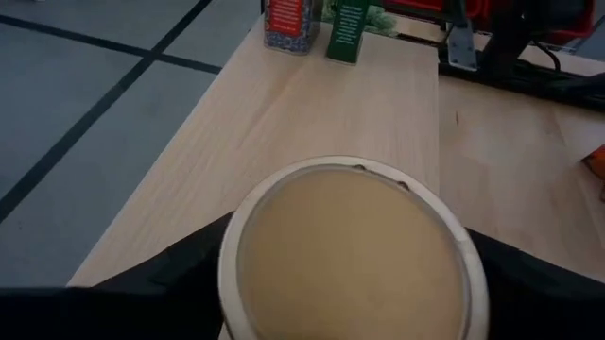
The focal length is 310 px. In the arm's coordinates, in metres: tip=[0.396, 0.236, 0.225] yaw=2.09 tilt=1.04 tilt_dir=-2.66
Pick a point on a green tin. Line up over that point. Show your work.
Green tin: pixel (348, 27)
Where the gripper would land: (332, 226)
Error right in the picture ≈ 0.031 m
Error up in the picture ≈ 0.222 m
Picture right, in the arm's axes = (cos(yaw), sin(yaw)) = (cos(2.09), sin(2.09)) = (-0.496, 0.868)
Picture up, in the arm's axes = (-sin(yaw), cos(yaw)) = (-0.868, -0.496)
Move = error right × picture right + error up × picture up = 0.031 × (-0.496, 0.868) + 0.222 × (-0.868, -0.496) = (-0.208, -0.083) m
Target = tip + move = (0.396, 0.236) + (-0.208, -0.083) = (0.188, 0.153) m
Length of the move = √((-0.208)² + (-0.083)²) = 0.224 m
Lined up before moving (within 0.02 m)? 0.224 ≥ 0.02, so no
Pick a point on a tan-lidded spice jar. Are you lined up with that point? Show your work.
Tan-lidded spice jar: pixel (349, 250)
Where the gripper would land: (332, 226)
Error right in the picture ≈ 0.001 m
Error up in the picture ≈ -0.019 m
Picture right, in the arm's axes = (cos(yaw), sin(yaw)) = (cos(2.09), sin(2.09)) = (-0.496, 0.868)
Picture up, in the arm's axes = (-sin(yaw), cos(yaw)) = (-0.868, -0.496)
Move = error right × picture right + error up × picture up = 0.001 × (-0.496, 0.868) + (-0.019) × (-0.868, -0.496) = (0.016, 0.010) m
Target = tip + move = (0.396, 0.236) + (0.016, 0.010) = (0.412, 0.246) m
Length of the move = √(0.016² + 0.010²) = 0.019 m
Lined up (within 0.02 m)? 0.019 < 0.02, so yes
